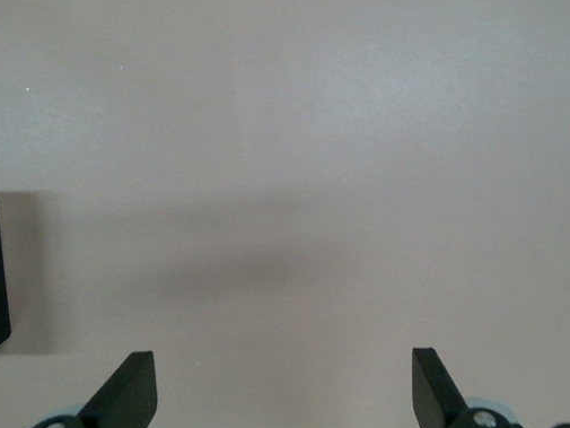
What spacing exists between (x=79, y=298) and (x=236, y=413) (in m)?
0.298

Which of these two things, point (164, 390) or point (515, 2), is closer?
point (515, 2)

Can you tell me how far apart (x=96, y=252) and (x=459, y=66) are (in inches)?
22.95

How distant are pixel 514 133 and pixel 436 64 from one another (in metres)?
0.143

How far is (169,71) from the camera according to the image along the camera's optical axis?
1.989 ft

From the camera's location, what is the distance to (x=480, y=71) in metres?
0.563

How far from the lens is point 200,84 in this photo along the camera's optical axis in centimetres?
60.5

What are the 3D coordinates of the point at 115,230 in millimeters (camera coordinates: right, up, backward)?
(-248, -24, -658)

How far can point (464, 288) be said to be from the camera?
0.620 metres

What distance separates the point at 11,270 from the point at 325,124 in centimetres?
51.9

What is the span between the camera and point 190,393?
69.6 cm

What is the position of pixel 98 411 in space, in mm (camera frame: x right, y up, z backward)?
(-52, -56, -128)

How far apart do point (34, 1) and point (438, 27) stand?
55.1cm

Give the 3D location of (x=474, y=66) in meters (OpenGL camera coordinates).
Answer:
(0.255, 0.199, -0.562)

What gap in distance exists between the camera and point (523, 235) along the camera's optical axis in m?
0.597

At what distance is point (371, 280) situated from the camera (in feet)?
2.075

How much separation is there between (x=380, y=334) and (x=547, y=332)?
245 mm

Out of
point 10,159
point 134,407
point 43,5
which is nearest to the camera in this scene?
point 134,407

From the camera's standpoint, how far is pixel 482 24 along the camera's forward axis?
0.551 meters

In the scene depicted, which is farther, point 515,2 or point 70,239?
point 70,239

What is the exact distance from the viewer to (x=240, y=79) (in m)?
0.598

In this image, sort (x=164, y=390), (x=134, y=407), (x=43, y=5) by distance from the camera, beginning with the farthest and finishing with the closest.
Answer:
(x=164, y=390) > (x=43, y=5) > (x=134, y=407)

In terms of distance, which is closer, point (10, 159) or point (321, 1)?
point (321, 1)
